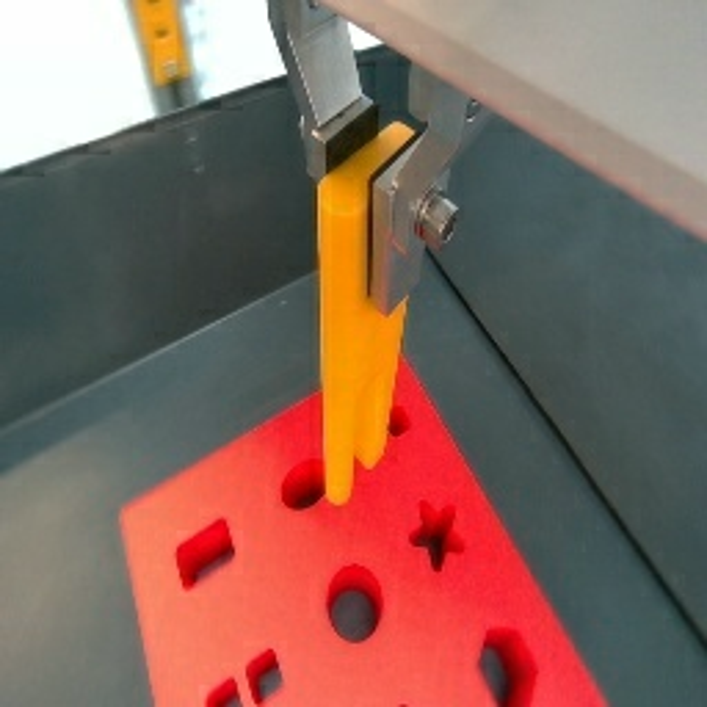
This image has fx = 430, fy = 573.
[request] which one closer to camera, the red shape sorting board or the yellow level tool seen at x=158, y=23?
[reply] the red shape sorting board
